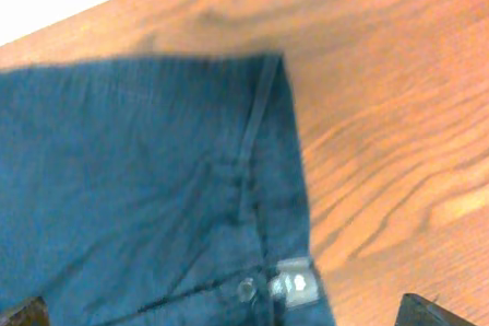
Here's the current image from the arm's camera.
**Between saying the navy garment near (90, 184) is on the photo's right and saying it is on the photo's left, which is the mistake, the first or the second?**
The first

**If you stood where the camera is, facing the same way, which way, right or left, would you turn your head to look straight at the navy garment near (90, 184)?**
Left

